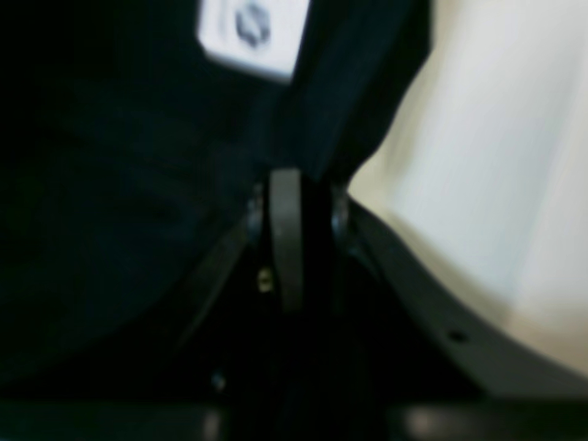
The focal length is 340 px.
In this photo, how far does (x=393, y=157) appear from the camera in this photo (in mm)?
145

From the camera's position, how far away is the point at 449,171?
0.491 ft

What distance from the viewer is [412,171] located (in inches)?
5.77

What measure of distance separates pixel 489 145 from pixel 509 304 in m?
0.078

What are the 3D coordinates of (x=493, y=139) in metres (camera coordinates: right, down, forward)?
(0.093, -0.038, 0.152)

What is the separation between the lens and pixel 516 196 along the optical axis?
0.156 metres

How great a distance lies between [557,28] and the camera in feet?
0.501

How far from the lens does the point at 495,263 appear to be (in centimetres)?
15.7

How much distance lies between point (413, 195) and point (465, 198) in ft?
0.086

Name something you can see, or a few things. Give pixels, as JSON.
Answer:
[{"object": "shirt", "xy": [70, 184]}, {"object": "label", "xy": [255, 33]}]

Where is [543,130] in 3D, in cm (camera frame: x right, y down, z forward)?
(12.1, -4.4, 15.6)

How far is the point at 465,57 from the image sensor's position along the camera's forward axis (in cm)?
14.6

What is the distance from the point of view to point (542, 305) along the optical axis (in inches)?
6.43

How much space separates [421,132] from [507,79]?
0.051 m
